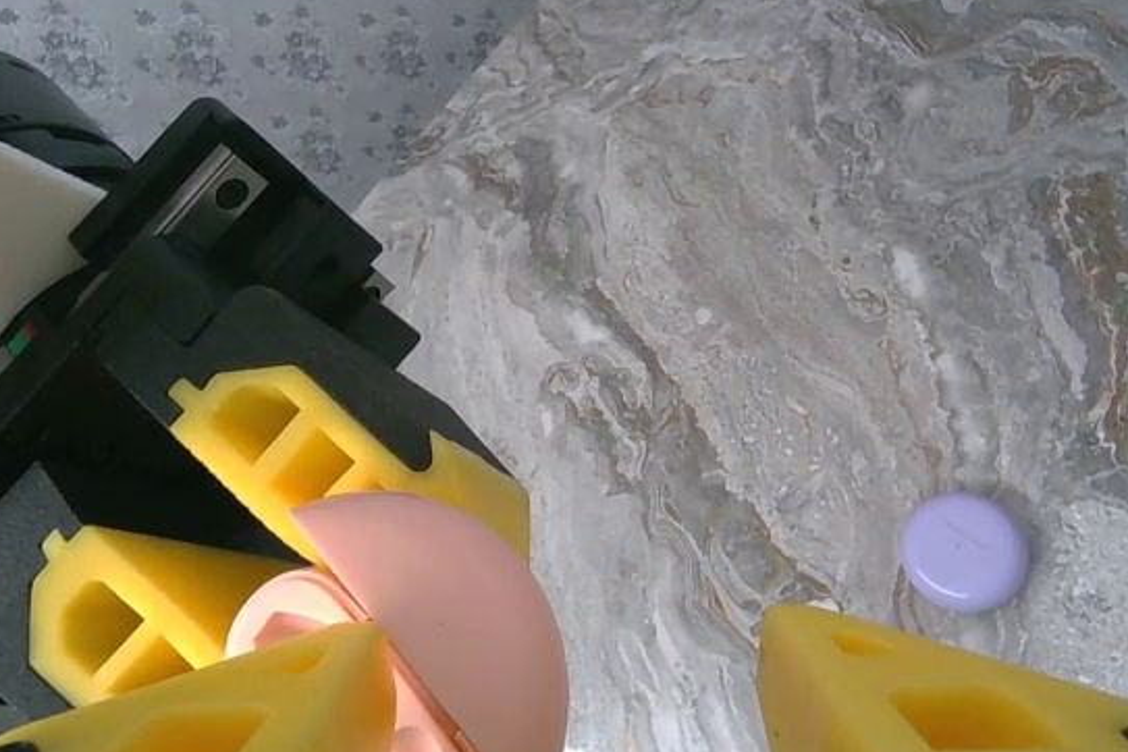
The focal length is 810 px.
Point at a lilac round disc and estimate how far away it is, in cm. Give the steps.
Location: (964, 547)
Opposite edges: (965, 493), (965, 611)
Span in pixels = 611 − 493 = 118 px
True span ≈ 4.8 cm
Depth = focal length × true span ÷ span in pixels = 810 × 4.8 ÷ 118 = 32.9 cm
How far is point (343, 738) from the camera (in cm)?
7.5
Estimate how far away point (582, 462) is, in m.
0.476
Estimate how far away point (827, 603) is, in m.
0.371
